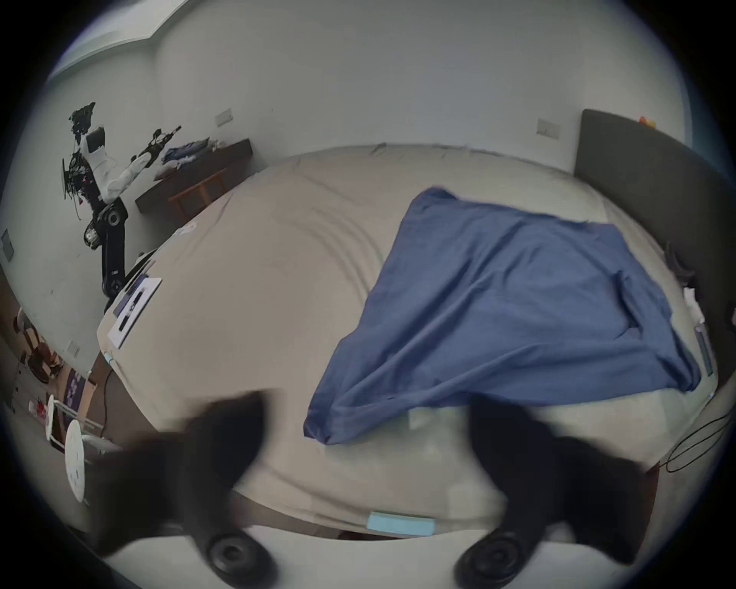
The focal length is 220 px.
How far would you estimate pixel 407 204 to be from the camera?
45.2 centimetres

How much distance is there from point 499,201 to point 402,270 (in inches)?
15.07

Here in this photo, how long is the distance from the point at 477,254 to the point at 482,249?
0.018 metres

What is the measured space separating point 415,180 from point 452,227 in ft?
0.961

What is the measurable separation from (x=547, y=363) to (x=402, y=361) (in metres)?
0.150

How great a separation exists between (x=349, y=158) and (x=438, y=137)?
1.961ft

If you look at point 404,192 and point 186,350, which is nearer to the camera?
point 186,350

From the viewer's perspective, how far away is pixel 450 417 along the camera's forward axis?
0.531 ft

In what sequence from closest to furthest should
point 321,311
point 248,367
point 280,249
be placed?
1. point 248,367
2. point 321,311
3. point 280,249

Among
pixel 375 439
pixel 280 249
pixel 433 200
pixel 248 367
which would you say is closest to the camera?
pixel 375 439

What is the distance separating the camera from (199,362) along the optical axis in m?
0.223

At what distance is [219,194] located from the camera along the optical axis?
118.5 cm

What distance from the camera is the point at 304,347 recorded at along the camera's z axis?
23.1 centimetres

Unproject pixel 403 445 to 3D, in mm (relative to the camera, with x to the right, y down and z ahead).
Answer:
(29, 125, 152)

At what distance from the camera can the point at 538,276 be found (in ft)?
0.845

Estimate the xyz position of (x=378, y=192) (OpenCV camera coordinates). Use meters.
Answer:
(0.025, -0.264, 0.520)

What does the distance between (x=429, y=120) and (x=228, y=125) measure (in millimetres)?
1425

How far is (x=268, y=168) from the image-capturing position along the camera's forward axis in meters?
1.043

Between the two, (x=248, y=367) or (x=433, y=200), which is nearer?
(x=248, y=367)

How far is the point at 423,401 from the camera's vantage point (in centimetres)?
16.0

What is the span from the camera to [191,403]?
0.183m

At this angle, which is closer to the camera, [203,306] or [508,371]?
[508,371]

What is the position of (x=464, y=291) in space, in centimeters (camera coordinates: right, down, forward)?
(11.7, -0.5, 25.1)
